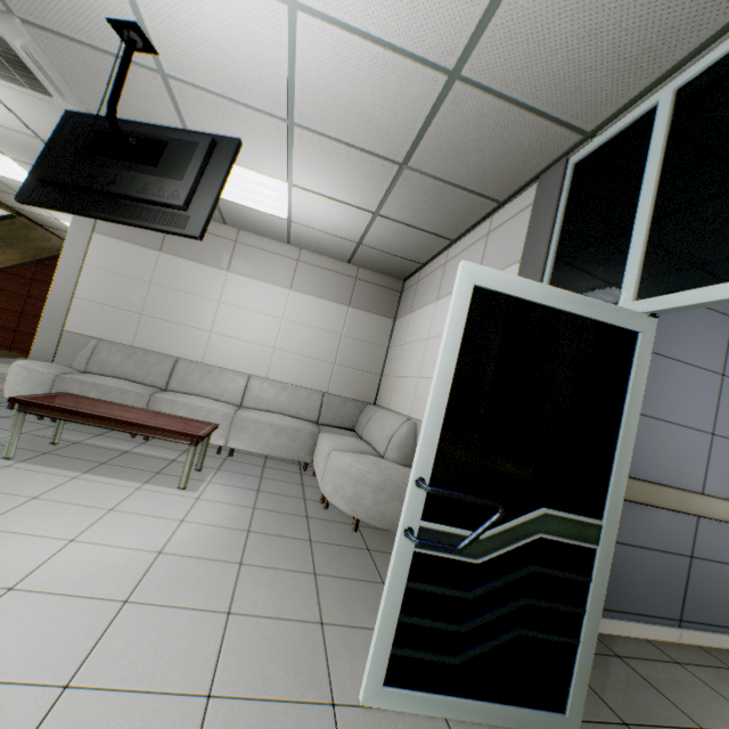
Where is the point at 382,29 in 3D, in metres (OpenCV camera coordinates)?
(0.10, -1.89, 2.05)

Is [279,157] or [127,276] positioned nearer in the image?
[279,157]

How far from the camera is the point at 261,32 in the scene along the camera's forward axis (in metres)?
2.26

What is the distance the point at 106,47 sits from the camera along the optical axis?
2.68m

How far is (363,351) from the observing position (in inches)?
243

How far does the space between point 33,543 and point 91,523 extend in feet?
1.21

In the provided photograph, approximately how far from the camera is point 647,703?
6.57 ft

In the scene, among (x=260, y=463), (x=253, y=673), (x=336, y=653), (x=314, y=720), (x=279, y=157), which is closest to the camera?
(x=314, y=720)

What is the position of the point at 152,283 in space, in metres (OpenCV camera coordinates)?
(-3.21, -1.23, 5.52)

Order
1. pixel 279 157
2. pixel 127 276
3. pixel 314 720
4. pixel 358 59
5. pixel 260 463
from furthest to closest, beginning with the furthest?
pixel 127 276, pixel 260 463, pixel 279 157, pixel 358 59, pixel 314 720

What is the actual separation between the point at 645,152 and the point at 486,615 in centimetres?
256

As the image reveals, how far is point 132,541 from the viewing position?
7.69 feet

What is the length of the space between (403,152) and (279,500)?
3443 millimetres

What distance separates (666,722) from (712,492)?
1790 millimetres

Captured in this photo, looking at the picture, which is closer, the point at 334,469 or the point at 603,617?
the point at 603,617

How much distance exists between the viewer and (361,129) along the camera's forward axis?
9.45 feet

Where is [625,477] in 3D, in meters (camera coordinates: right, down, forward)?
(1.23, 0.54, 1.72)

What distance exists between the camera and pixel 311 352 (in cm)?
599

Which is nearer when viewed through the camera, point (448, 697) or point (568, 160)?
point (448, 697)

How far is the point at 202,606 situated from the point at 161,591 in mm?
243

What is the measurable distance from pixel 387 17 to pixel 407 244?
2860 mm

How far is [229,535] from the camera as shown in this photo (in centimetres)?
273

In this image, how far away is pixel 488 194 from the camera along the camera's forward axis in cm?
331
